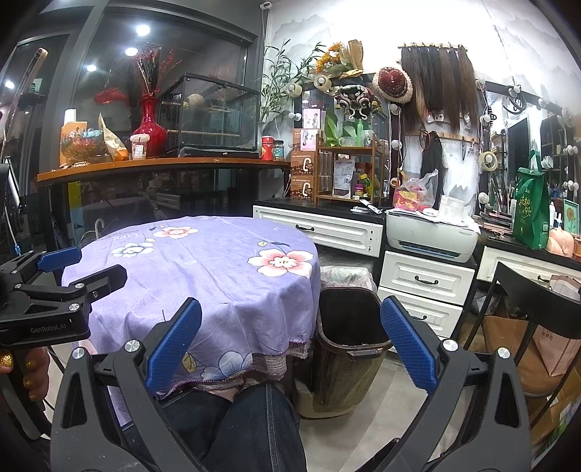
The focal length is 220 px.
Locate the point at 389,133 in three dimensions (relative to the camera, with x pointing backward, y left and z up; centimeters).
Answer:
(-108.2, -55.8, 57.2)

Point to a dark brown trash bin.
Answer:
(348, 344)

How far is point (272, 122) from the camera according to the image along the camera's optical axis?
1637mm

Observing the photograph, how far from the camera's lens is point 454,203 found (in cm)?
69.1

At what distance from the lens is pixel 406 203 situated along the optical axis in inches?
34.80

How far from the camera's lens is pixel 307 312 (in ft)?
1.465

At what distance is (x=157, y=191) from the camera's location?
214.6cm

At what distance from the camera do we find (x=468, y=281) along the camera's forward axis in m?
0.704

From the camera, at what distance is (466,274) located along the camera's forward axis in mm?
707

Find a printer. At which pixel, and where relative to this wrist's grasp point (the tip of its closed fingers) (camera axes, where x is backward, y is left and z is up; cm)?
[431,232], offset (-61.8, -54.9, 4.5)

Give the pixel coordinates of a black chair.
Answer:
[537, 309]

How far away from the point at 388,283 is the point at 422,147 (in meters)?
0.784

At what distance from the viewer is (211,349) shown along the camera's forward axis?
0.303 metres

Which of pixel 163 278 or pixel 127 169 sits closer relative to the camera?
pixel 163 278

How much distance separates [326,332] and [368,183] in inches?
33.02

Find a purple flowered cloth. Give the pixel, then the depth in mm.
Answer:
(203, 268), 447 mm

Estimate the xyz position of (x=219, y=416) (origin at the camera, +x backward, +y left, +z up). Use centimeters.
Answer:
(-28.9, 12.8, -32.8)

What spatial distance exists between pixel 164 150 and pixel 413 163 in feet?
4.733

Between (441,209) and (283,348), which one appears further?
(441,209)

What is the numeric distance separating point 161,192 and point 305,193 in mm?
1717

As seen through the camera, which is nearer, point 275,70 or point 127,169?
point 127,169
